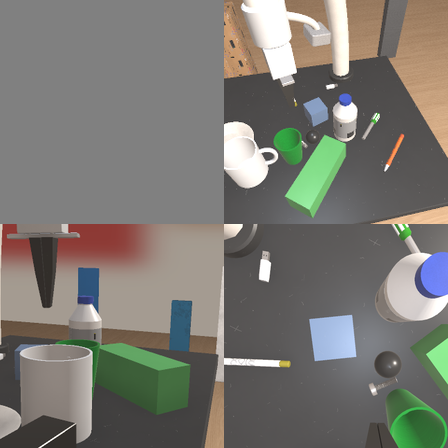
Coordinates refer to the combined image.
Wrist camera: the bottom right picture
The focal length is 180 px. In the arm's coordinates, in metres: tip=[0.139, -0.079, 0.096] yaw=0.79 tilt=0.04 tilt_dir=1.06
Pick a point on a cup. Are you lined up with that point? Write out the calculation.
Cup: pixel (414, 426)
Spot straight below the gripper: (366, 380)
Offset right in the image ≈ 0.068 m
Offset up in the image ≈ -0.056 m
Image right, in the arm's axes = (cos(yaw), sin(yaw)) = (cos(0.79), sin(0.79)) = (0.704, 0.710)
Image up, in the arm's axes = (-sin(yaw), cos(yaw)) = (-0.710, 0.704)
Move = offset right × image right + offset up × image up = 0.068 × (0.704, 0.710) + (-0.056) × (-0.710, 0.704) = (0.088, 0.009) m
Target = tip + move = (0.139, -0.079) + (0.088, 0.009) = (0.227, -0.070) m
Distance to move = √(0.088² + 0.009²) = 0.088 m
Lined up (within 0.02 m)? 0.088 ≥ 0.02, so no
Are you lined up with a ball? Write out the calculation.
Ball: pixel (387, 364)
Spot straight below the gripper: (366, 380)
Offset right in the image ≈ 0.026 m
Offset up in the image ≈ 0.034 m
Image right, in the arm's axes = (cos(yaw), sin(yaw)) = (cos(0.79), sin(0.79)) = (0.704, 0.710)
Image up, in the arm's axes = (-sin(yaw), cos(yaw)) = (-0.710, 0.704)
Move = offset right × image right + offset up × image up = 0.026 × (0.704, 0.710) + 0.034 × (-0.710, 0.704) = (-0.006, 0.042) m
Target = tip + move = (0.139, -0.079) + (-0.006, 0.042) = (0.133, -0.037) m
Distance to move = √((-0.006)² + 0.042²) = 0.042 m
Lined up (within 0.02 m)? 0.042 ≥ 0.02, so no
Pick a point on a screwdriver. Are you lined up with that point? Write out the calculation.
Screwdriver: pixel (406, 236)
Spot straight below the gripper: (366, 380)
Offset right in the image ≈ 0.050 m
Offset up in the image ≈ 0.208 m
Image right, in the arm's axes = (cos(yaw), sin(yaw)) = (cos(0.79), sin(0.79)) = (0.704, 0.710)
Image up, in the arm's axes = (-sin(yaw), cos(yaw)) = (-0.710, 0.704)
Move = offset right × image right + offset up × image up = 0.050 × (0.704, 0.710) + 0.208 × (-0.710, 0.704) = (-0.112, 0.182) m
Target = tip + move = (0.139, -0.079) + (-0.112, 0.182) = (0.027, 0.103) m
Distance to move = √((-0.112)² + 0.182²) = 0.214 m
Lined up (within 0.02 m)? 0.214 ≥ 0.02, so no
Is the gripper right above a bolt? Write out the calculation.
Bolt: pixel (381, 385)
Spot straight below the gripper: (366, 380)
Offset right in the image ≈ 0.023 m
Offset up in the image ≈ -0.004 m
Image right, in the arm's axes = (cos(yaw), sin(yaw)) = (cos(0.79), sin(0.79)) = (0.704, 0.710)
Image up, in the arm's axes = (-sin(yaw), cos(yaw)) = (-0.710, 0.704)
Move = offset right × image right + offset up × image up = 0.023 × (0.704, 0.710) + (-0.004) × (-0.710, 0.704) = (0.019, 0.014) m
Target = tip + move = (0.139, -0.079) + (0.019, 0.014) = (0.158, -0.065) m
Distance to move = √(0.019² + 0.014²) = 0.024 m
Lined up (within 0.02 m)? 0.024 ≥ 0.02, so no
